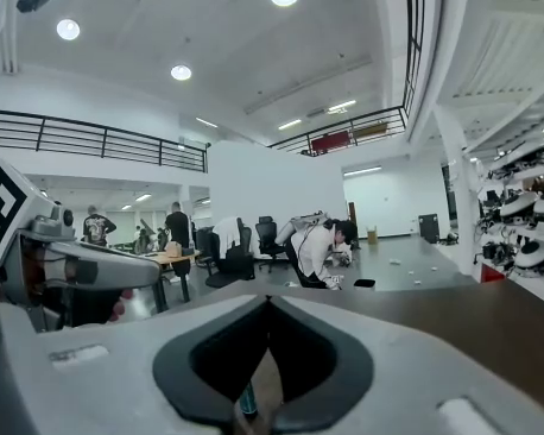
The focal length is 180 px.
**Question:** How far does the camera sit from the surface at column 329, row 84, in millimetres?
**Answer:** Approx. 5634 mm

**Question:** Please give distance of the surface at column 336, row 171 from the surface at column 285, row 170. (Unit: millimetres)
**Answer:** Approx. 1129 mm

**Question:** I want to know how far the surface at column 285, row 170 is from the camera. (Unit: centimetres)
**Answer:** Approx. 394.2 cm

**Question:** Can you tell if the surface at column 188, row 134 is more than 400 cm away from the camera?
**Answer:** Yes

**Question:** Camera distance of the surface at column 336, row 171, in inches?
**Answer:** Approx. 136.5 in

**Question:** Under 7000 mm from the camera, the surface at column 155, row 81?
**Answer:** Yes

